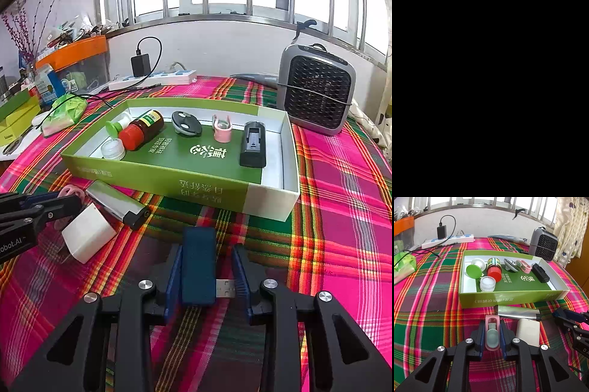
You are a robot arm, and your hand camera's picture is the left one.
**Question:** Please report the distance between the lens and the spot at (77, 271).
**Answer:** Approximately 12 cm.

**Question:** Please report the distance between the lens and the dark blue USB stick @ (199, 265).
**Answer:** Approximately 11 cm.

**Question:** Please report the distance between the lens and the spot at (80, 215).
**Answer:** Approximately 13 cm.

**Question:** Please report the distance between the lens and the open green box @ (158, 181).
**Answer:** Approximately 15 cm.

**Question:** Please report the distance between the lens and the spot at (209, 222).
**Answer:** Approximately 14 cm.

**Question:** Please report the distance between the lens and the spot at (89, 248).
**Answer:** Approximately 12 cm.

